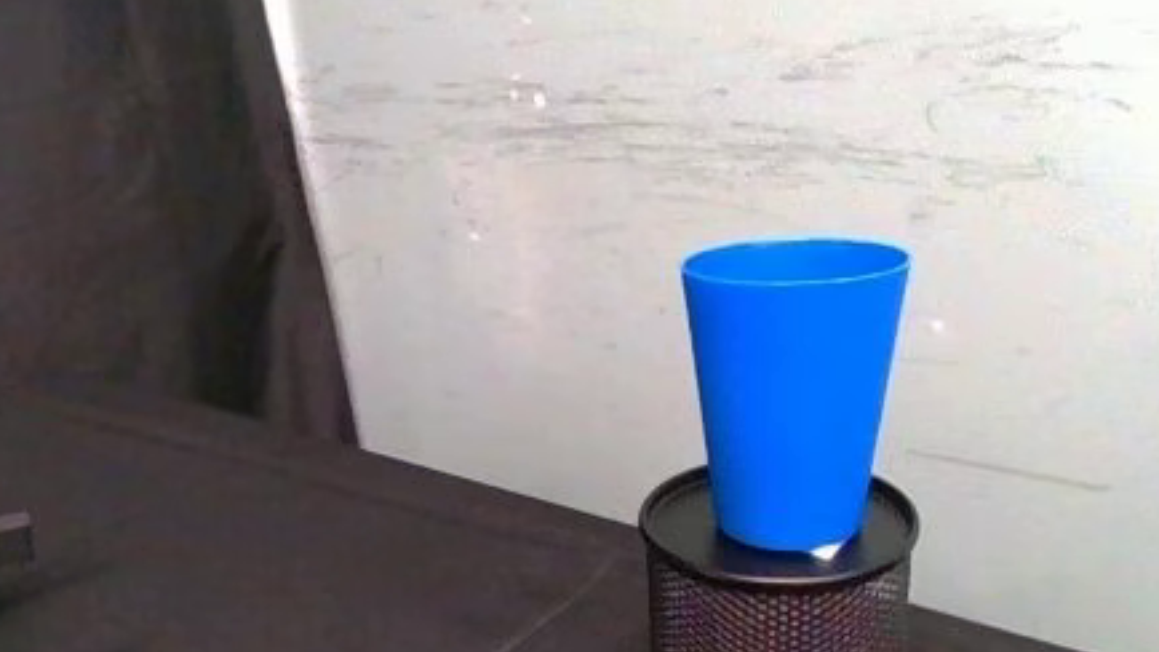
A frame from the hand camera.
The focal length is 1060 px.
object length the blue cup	3.8in
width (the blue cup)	1.9in
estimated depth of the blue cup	10.8in
